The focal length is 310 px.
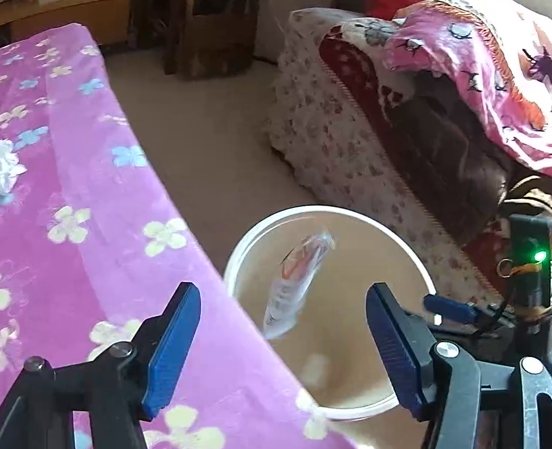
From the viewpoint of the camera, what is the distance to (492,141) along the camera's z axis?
467mm

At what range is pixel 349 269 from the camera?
1.492ft

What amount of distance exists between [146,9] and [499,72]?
1.537 metres

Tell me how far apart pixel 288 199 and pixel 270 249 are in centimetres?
52.3

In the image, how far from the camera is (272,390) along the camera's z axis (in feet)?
0.577

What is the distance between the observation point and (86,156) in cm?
25.6

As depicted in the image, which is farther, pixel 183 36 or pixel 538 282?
pixel 183 36

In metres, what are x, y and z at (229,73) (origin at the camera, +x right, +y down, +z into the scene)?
(-0.215, -0.688, 1.311)

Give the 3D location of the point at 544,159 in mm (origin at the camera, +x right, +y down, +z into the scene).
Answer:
(515, -116, 426)

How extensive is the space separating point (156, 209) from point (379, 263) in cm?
30.7

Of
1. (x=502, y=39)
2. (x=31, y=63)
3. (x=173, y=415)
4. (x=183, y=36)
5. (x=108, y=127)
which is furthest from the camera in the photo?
(x=183, y=36)

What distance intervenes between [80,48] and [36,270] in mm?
422

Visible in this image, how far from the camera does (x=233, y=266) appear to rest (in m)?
0.320

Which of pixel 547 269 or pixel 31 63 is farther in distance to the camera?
pixel 31 63

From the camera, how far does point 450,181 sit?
0.481 meters

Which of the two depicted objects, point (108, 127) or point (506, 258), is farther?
point (506, 258)

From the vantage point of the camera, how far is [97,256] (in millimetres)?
200

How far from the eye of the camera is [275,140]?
96.1cm

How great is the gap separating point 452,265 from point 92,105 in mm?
659

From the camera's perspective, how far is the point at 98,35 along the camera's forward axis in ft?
3.241

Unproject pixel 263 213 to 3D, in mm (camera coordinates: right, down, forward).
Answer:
(-34, -29, 850)

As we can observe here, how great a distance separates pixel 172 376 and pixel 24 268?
0.586 feet

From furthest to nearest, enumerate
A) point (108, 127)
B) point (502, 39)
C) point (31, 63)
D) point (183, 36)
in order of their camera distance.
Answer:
point (183, 36)
point (502, 39)
point (31, 63)
point (108, 127)
